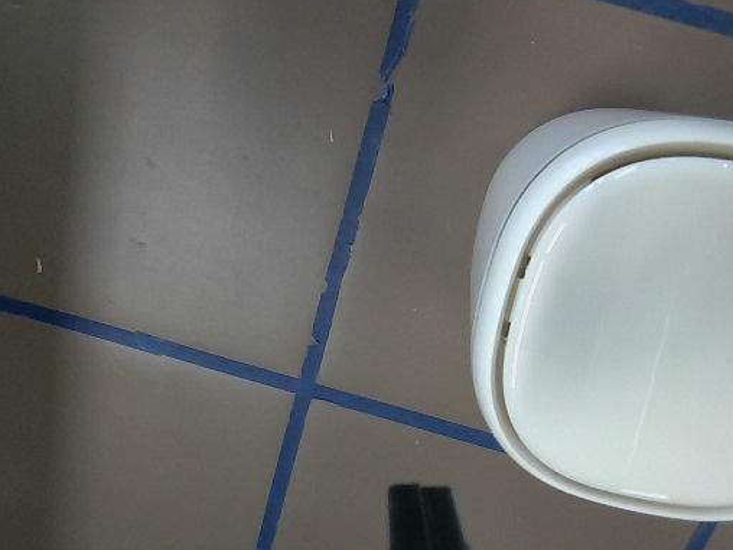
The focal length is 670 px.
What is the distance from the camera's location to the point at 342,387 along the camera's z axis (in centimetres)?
37.8

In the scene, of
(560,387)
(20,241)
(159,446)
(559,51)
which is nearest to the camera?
(560,387)

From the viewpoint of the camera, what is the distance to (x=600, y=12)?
0.995 feet

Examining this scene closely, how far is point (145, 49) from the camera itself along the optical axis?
13.08 inches

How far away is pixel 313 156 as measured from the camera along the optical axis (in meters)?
0.340

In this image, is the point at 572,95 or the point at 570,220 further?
the point at 572,95

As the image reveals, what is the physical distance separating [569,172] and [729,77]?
0.535ft

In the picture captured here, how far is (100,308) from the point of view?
1.250 feet

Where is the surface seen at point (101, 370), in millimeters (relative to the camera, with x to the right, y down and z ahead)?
(-155, 56, 393)

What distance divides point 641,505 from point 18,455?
1.211 feet

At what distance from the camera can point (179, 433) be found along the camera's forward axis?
15.75 inches

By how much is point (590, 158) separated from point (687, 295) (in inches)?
2.03

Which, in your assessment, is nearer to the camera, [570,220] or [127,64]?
[570,220]

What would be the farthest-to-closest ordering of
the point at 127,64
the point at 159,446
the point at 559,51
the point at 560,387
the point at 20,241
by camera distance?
the point at 159,446 → the point at 20,241 → the point at 127,64 → the point at 559,51 → the point at 560,387

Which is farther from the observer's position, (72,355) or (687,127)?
(72,355)

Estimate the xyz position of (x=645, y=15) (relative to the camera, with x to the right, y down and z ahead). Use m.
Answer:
(0.127, -0.118, 0.301)

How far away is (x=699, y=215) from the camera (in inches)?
7.59

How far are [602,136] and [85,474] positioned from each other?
36.8 centimetres

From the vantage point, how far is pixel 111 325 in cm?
38.3

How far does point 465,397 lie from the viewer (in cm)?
37.1

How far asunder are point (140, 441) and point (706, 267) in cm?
33.2

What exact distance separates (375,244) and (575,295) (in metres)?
0.158

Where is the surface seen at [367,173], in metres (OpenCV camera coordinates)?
(0.000, -0.051, 0.339)
